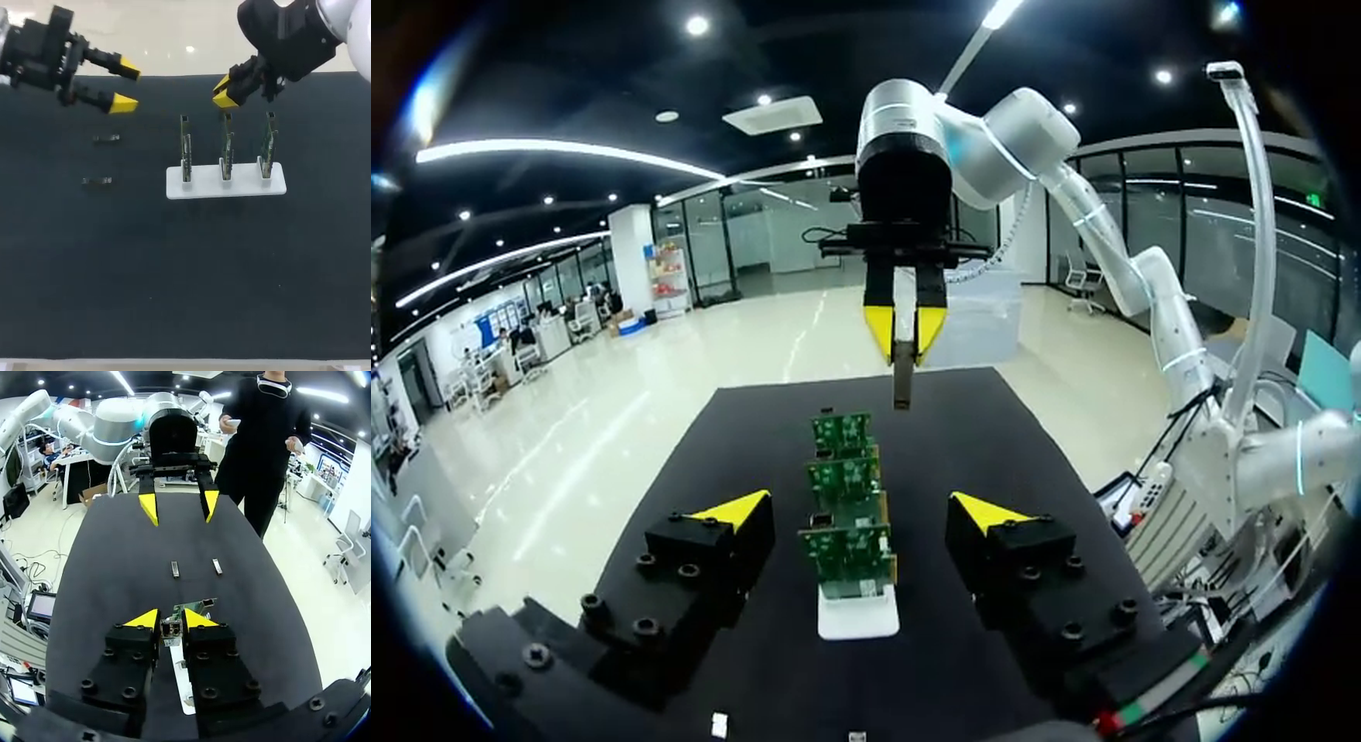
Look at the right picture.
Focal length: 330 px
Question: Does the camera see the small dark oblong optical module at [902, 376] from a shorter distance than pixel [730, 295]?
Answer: Yes

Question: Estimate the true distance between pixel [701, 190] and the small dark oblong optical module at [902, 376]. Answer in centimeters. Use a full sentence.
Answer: The distance separating pixel [701, 190] and the small dark oblong optical module at [902, 376] is roughly 644.0 centimeters.

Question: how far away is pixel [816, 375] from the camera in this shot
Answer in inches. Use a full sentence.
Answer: In this image, the depth of pixel [816, 375] is roughly 105.4 inches.

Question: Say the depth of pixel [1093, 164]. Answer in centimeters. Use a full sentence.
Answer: In camera coordinates, pixel [1093, 164] has a depth of 332.1 centimeters.

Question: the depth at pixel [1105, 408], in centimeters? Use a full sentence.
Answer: In this image, the depth of pixel [1105, 408] is roughly 192.0 centimeters.

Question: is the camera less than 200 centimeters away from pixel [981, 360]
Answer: No

